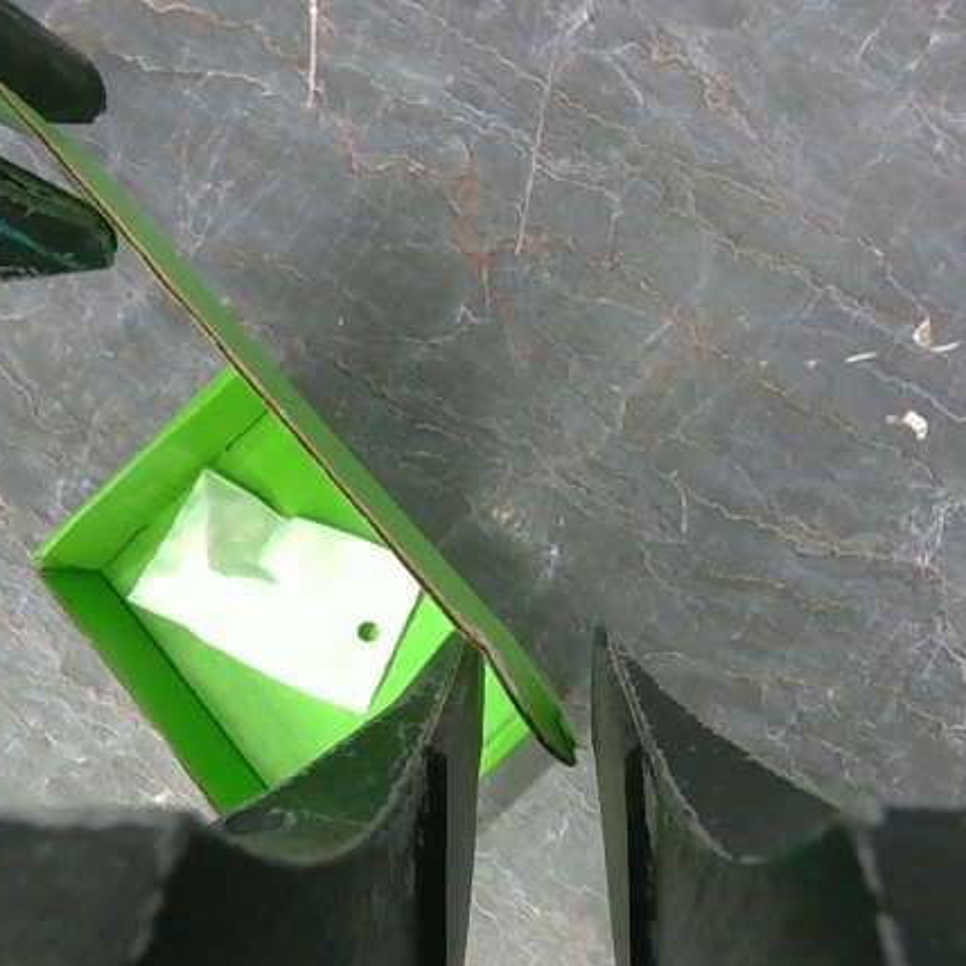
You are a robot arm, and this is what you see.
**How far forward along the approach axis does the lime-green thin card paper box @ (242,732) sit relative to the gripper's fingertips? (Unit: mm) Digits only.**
36

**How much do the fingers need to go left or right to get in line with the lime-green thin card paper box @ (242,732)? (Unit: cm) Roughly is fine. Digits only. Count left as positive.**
+8

